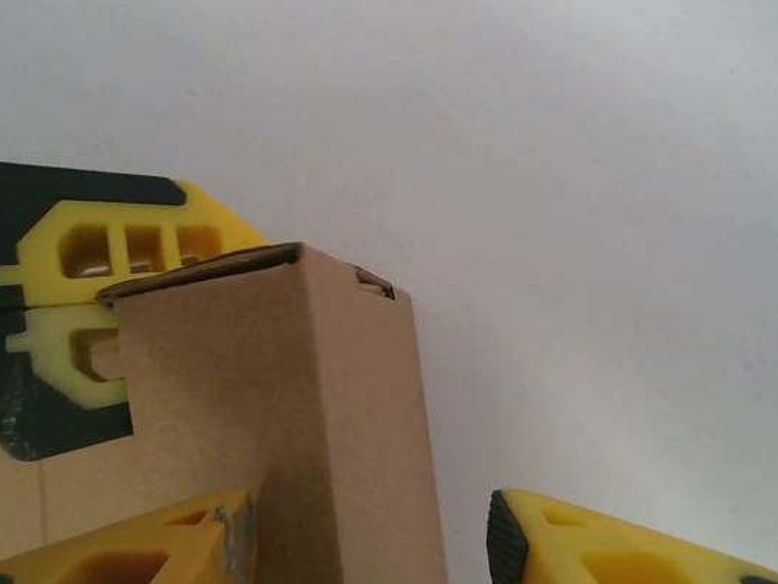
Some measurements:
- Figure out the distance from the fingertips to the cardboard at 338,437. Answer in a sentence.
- The distance from the fingertips to the cardboard at 338,437 is 1.6 cm.
